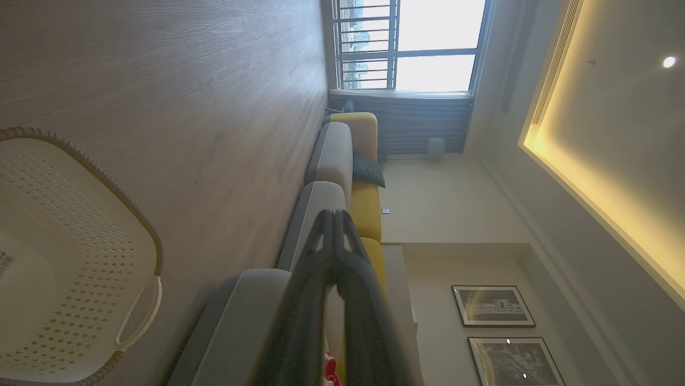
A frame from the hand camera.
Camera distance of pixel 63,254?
about 15.7 in
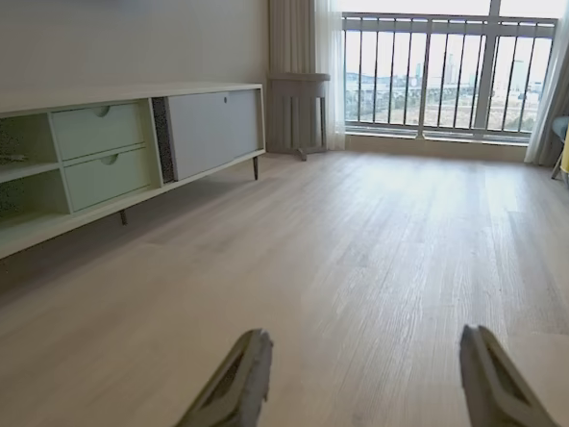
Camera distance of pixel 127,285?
about 59.1 in
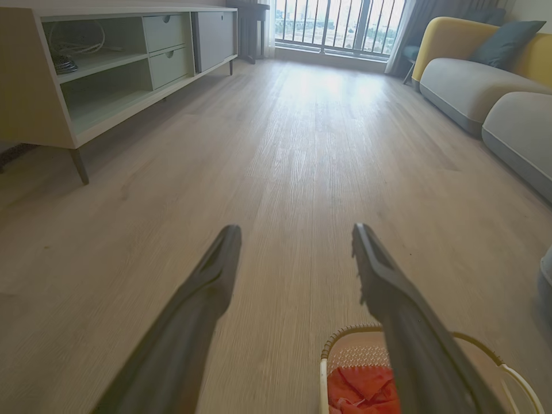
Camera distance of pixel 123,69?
about 49.5 in
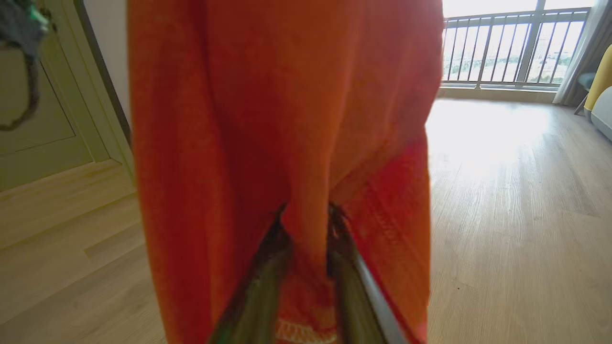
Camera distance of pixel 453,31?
about 113.7 in
